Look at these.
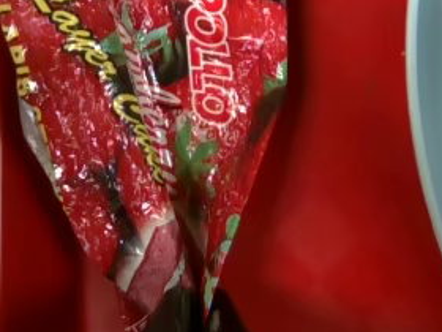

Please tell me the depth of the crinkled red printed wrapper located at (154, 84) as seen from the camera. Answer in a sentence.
The range from the camera to the crinkled red printed wrapper located at (154, 84) is 9.3 centimetres.

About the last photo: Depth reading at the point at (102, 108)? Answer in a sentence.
In camera coordinates, the point at (102, 108) has a depth of 9.0 centimetres.

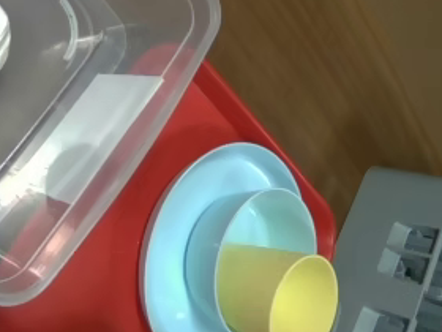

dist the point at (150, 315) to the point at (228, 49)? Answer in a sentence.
Between the point at (150, 315) and the point at (228, 49), the distance is 21.7 centimetres.

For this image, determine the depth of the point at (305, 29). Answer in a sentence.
As far as I can tell, the point at (305, 29) is 49.7 centimetres from the camera.

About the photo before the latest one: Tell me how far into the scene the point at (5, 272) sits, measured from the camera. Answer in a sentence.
The z-distance from the camera to the point at (5, 272) is 9.3 centimetres.

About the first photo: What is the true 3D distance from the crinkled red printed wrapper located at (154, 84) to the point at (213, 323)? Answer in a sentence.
distance from the crinkled red printed wrapper located at (154, 84) to the point at (213, 323) is roughly 4.3 centimetres

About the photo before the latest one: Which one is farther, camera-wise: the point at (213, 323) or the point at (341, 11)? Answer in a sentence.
Ranking the point at (213, 323) and the point at (341, 11) by depth, the farther comes out as the point at (341, 11).

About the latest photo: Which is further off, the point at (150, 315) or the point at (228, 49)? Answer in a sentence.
Between the point at (150, 315) and the point at (228, 49), the more distant from the lens is the point at (228, 49).

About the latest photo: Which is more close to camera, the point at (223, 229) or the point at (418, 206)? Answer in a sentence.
Between the point at (223, 229) and the point at (418, 206), the one more in the foreground is the point at (223, 229).

